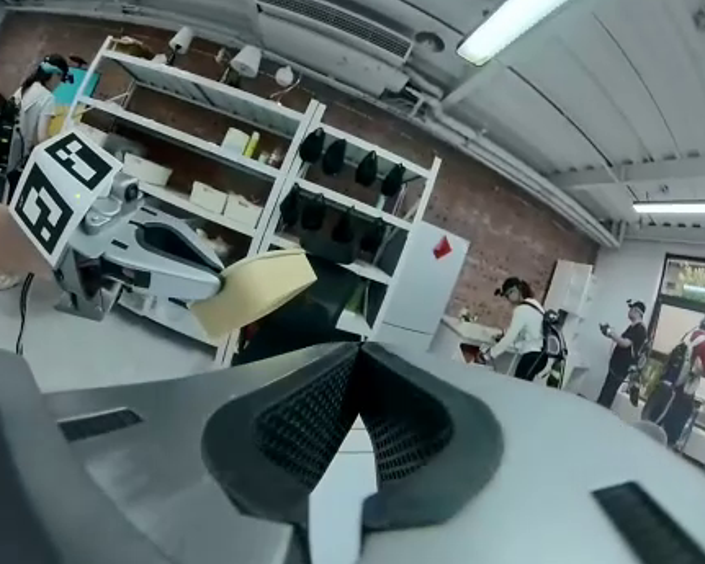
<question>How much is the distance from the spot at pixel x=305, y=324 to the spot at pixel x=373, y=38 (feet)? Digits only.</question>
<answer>7</answer>
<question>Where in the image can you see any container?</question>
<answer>x=255, y=288</answer>
